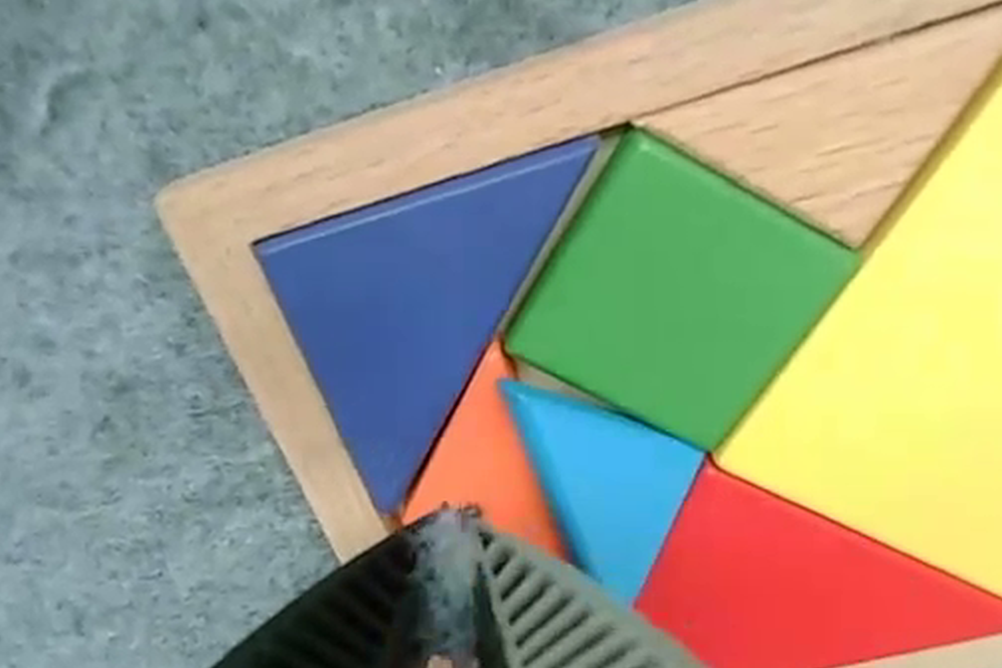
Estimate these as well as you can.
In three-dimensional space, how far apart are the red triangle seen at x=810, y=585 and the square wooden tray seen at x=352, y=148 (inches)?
3.9
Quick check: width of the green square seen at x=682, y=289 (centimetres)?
3.6
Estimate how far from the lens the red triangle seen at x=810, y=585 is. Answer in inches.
5.8
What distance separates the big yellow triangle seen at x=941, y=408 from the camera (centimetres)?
13.0
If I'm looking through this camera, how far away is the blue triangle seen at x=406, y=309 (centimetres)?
12.5
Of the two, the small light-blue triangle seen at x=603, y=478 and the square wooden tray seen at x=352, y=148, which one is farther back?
small light-blue triangle
